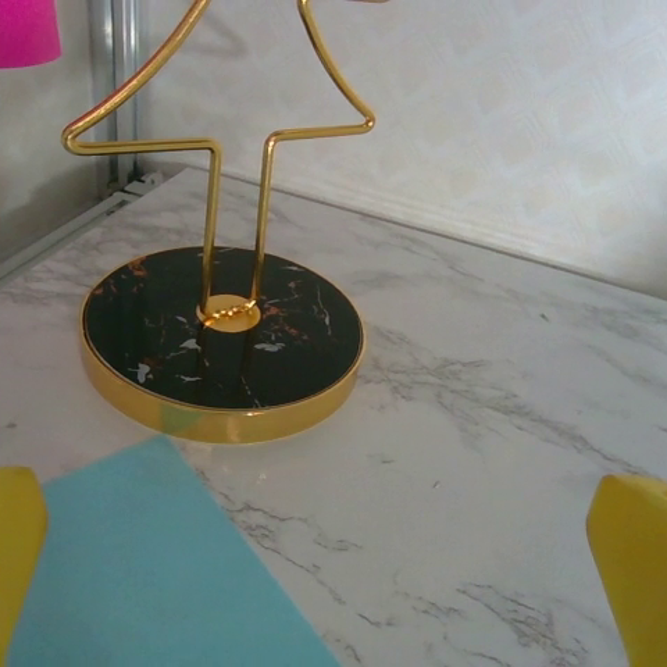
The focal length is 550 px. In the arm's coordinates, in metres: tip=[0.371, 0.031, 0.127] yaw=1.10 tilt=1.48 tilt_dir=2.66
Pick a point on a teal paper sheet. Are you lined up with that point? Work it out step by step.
Teal paper sheet: at (150, 580)
Going straight down, the gripper lands: below the picture
Error right in the picture ≈ -0.041 m
Error up in the picture ≈ 0.048 m
Picture right, in the arm's axes = (cos(yaw), sin(yaw)) = (cos(1.10), sin(1.10)) = (0.454, 0.891)
Picture up, in the arm's axes = (-sin(yaw), cos(yaw)) = (-0.891, 0.454)
Move = error right * picture right + error up * picture up = -0.041 * (0.454, 0.891) + 0.048 * (-0.891, 0.454) = (-0.061, -0.015) m
New position = tip + move = (0.371, 0.031) + (-0.061, -0.015) = (0.310, 0.016) m
Distance to move = sqrt((-0.061)^2 + (-0.015)^2) = 0.063 m
Lined up (within 0.02 m)? 0.063 >= 0.02, so no
